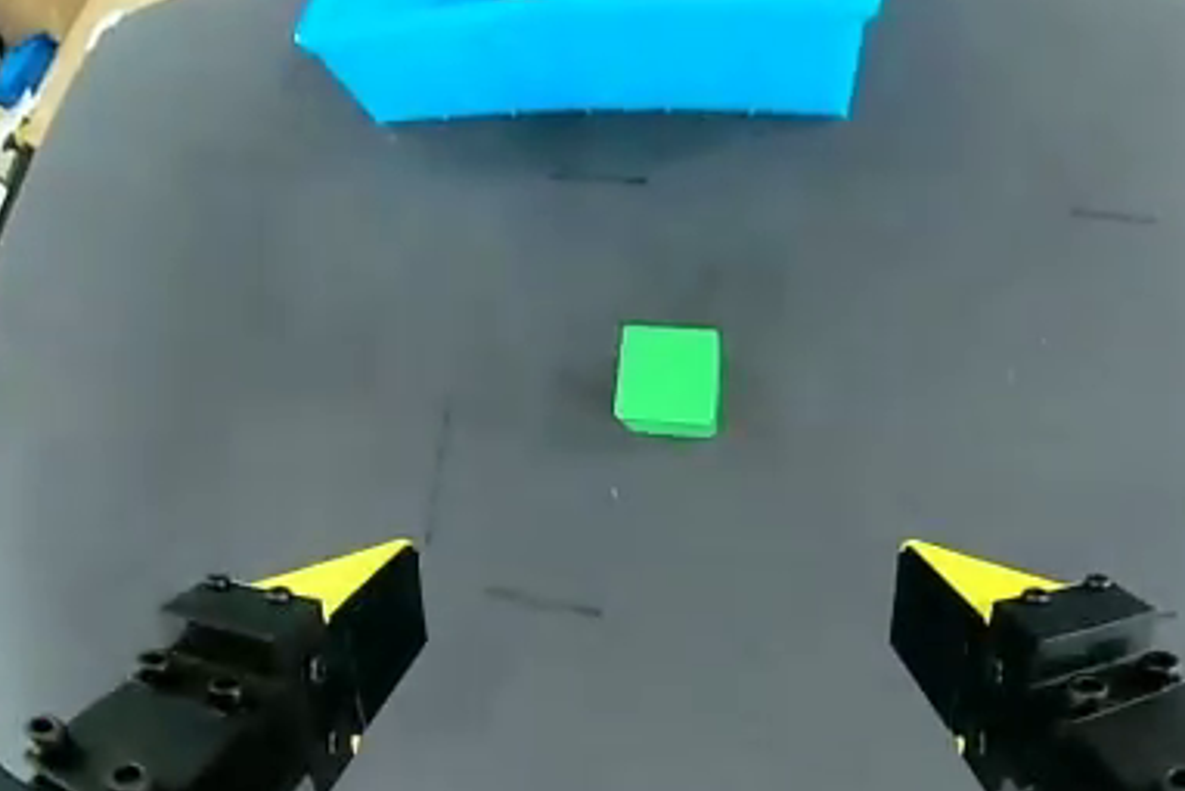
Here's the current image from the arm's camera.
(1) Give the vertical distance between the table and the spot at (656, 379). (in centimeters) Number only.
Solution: 2.8
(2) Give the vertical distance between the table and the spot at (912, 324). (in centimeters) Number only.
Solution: 0.0
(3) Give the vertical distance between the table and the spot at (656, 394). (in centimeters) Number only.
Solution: 2.8
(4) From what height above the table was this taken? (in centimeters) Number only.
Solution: 21.5
